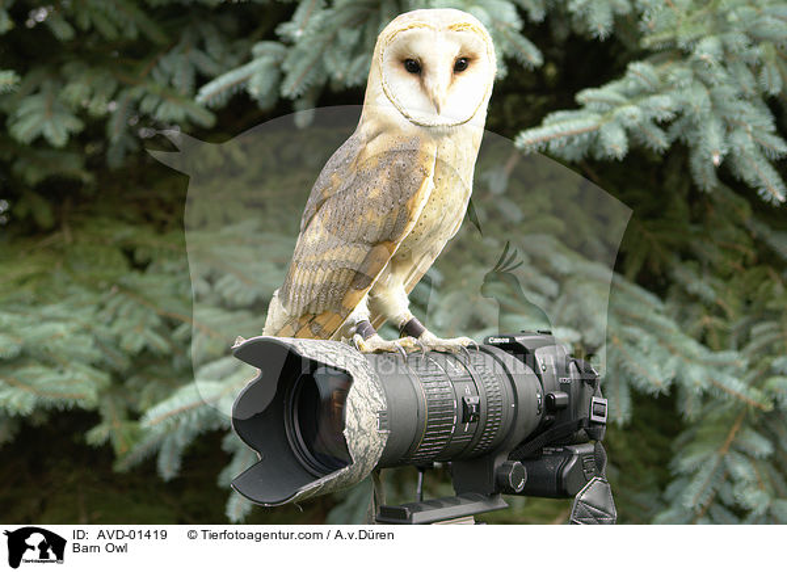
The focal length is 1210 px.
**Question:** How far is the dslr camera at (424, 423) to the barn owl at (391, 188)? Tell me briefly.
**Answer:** It's about 8.2 inches.

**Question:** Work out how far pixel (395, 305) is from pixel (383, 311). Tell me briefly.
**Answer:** roughly 0.6 inches

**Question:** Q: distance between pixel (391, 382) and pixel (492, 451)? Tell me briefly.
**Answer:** Around 6.6 inches, point to point.

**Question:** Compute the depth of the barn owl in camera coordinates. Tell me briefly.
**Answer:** 41.9 inches.

